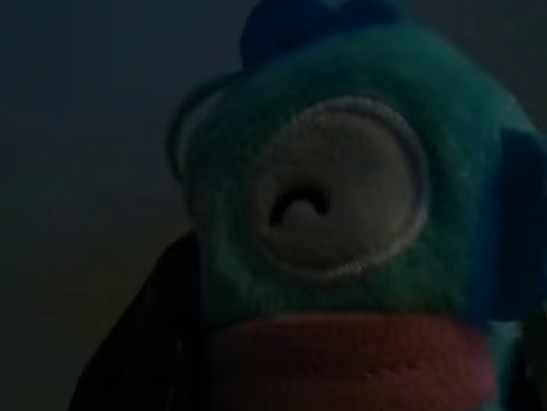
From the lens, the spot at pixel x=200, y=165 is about eight centimetres away.
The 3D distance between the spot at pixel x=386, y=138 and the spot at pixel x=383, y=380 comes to three centimetres.
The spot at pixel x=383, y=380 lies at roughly seven centimetres from the camera.
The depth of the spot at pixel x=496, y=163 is seven centimetres.
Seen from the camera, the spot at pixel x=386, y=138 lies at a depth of seven centimetres.
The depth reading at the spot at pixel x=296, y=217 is seven centimetres.
